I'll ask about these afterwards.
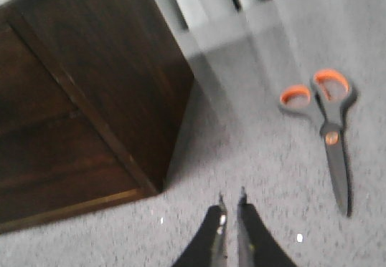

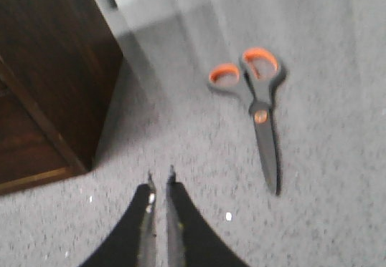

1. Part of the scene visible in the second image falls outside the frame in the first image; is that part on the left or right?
Right
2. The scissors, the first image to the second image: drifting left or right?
Left
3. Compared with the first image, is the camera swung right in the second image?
Yes
